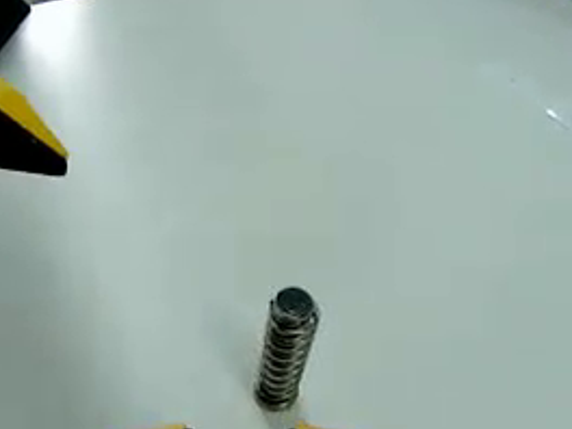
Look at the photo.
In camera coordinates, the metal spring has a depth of 12.4 cm.
